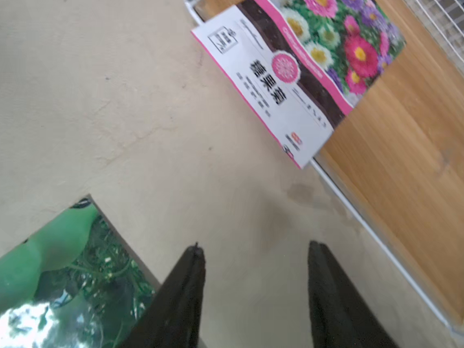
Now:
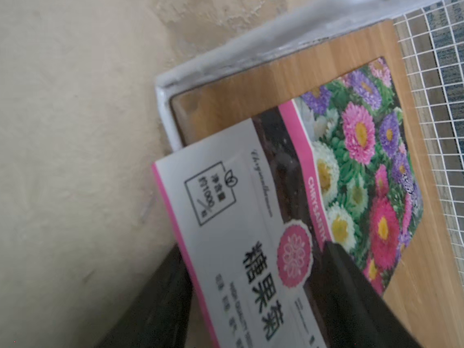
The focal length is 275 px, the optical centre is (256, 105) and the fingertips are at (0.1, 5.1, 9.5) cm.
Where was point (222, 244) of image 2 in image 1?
[236, 60]
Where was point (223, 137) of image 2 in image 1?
[222, 15]
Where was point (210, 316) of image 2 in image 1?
[239, 90]
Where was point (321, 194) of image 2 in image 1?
[296, 36]
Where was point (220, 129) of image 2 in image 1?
[219, 12]
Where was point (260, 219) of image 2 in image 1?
[255, 49]
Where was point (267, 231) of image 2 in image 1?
[262, 55]
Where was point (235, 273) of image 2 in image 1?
[247, 72]
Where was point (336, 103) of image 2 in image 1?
out of view
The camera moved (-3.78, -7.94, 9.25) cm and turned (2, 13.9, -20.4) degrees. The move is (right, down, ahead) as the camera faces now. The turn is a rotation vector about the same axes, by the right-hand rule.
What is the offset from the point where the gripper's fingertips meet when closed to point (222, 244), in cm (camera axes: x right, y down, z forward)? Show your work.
Same point in image 1: (236, 60)
Lens distortion: small, but non-square pixels can throw off triangulation
Estimated depth ≈ 9.5 cm
Right of the camera ≈ -1.2 cm
Down from the camera ≈ 4.5 cm
Offset = (right, down, depth) - fingertips = (-1.2, 4.5, 9.5) - (0.1, 5.1, 9.5) = (-1.3, -0.6, 0.0) cm
If I closed now, would that point be between the fingertips? yes
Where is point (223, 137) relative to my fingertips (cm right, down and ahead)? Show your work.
Same point in image 1: (222, 15)
Lens distortion: small, but non-square pixels can throw off triangulation
Estimated depth ≈ 10.3 cm
Right of the camera = (x - centre x) * depth / focal length = (223 - 256) * 10.3 / 275 = -1.2 cm
Down from the camera = (y - centre y) * depth / focal length = (137 - 105) * 10.3 / 275 = 1.2 cm
Offset = (right, down, depth) - fingertips = (-1.2, 1.2, 10.3) - (0.1, 5.1, 9.5) = (-1.3, -3.9, 0.8) cm
If I closed now, would that point be between the fingertips? no
